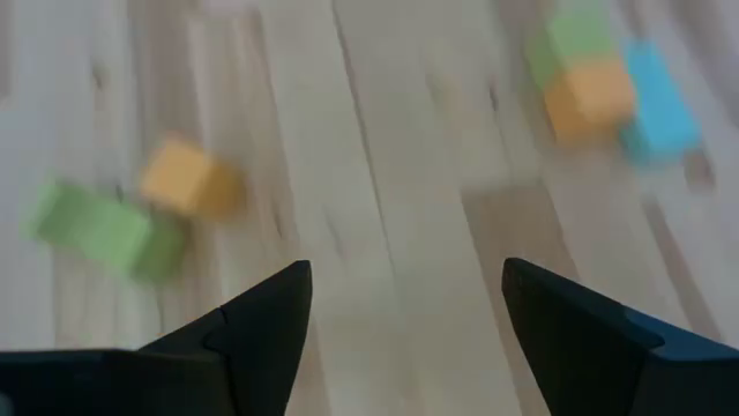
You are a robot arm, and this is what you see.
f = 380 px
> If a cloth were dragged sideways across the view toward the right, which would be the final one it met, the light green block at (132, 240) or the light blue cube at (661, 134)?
The light blue cube.
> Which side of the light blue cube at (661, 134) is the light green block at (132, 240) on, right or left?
Left.
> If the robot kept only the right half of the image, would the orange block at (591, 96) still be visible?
Yes.
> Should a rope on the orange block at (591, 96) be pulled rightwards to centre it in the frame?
No.
